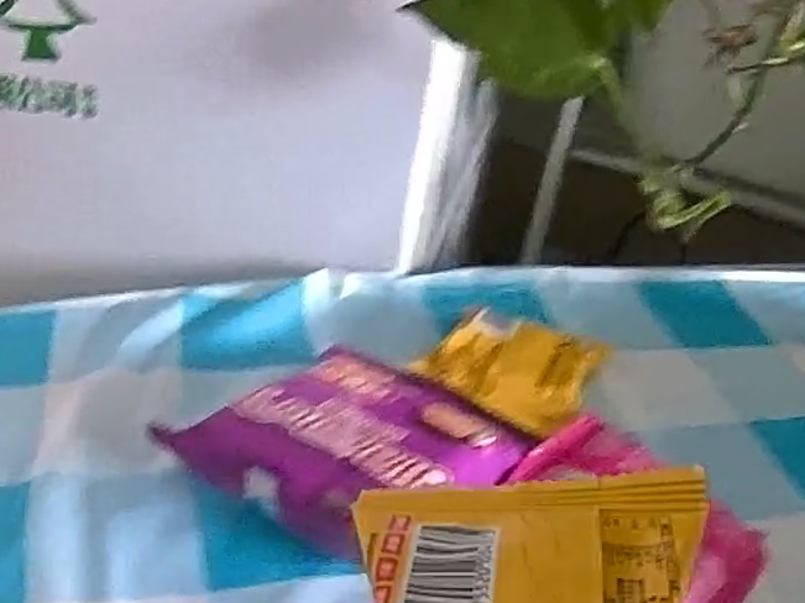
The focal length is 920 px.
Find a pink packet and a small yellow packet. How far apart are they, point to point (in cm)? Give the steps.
Pink packet: at (728, 562), depth ≈ 29.9 cm
Small yellow packet: at (522, 373), depth ≈ 34.8 cm
Difference across the image ≈ 9.5 cm
Depth difference = 34.8 - 29.9 = 4.9 cm
Distance = √(difference across the image² + depth difference²) = √(9.5² + 4.9²) = 10.7 cm
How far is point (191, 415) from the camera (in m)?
0.317
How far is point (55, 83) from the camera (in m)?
0.360
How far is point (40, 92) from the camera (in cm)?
36.4
